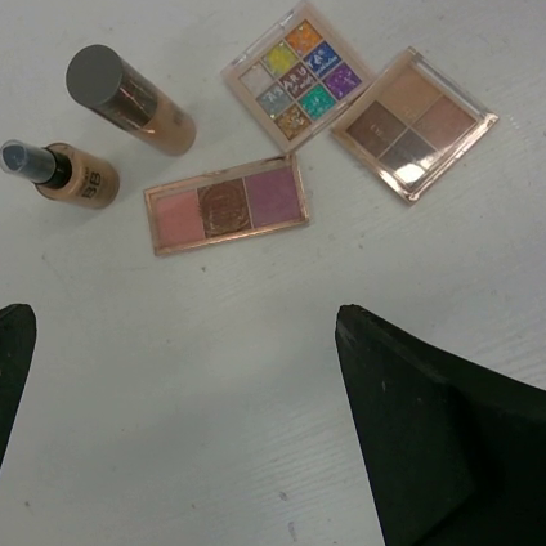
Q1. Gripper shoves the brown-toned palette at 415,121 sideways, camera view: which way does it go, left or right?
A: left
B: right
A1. B

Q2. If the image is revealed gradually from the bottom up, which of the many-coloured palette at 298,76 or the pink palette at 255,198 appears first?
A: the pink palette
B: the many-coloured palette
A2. A

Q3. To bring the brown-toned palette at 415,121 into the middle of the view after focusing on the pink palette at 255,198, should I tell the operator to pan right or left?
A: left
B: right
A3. B

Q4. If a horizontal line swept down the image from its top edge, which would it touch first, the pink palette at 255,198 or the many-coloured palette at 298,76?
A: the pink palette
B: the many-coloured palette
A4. B

